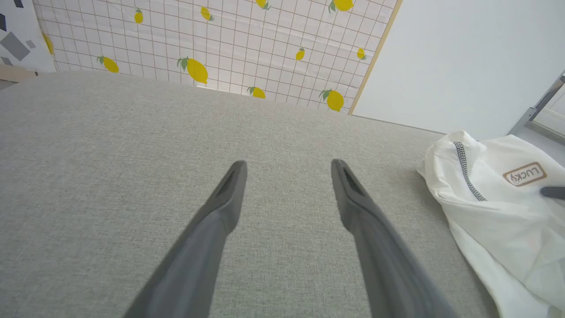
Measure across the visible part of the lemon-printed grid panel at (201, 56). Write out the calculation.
Physical span ≈ 127.7 cm
Opposite edges: (54, 56), (374, 56)
Span in the image = 374 − 54 = 320 px
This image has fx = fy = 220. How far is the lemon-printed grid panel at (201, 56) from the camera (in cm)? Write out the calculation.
Depth = focal length × physical span ÷ span in the image = 220 × 127.7 ÷ 320 = 87.8 cm
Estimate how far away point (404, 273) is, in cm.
5.6
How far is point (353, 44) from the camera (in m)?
0.825
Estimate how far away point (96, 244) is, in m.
0.156
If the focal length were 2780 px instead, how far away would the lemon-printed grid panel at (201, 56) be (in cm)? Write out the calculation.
Depth = focal length × physical span ÷ span in the image = 2780 × 127.7 ÷ 320 = 1109.4 cm
